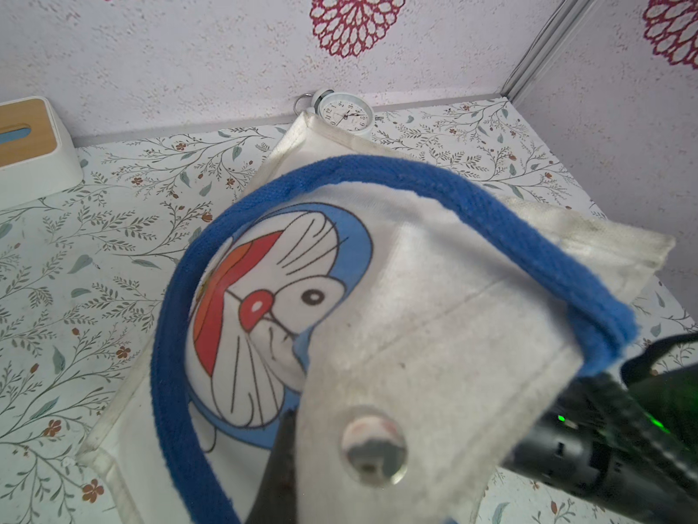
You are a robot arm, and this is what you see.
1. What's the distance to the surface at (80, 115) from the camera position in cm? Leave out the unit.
41.2
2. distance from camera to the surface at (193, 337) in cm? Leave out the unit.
13.1
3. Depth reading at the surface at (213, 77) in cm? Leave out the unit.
46.1
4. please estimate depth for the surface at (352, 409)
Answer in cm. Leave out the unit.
7.4
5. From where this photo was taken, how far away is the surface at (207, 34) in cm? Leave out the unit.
40.9
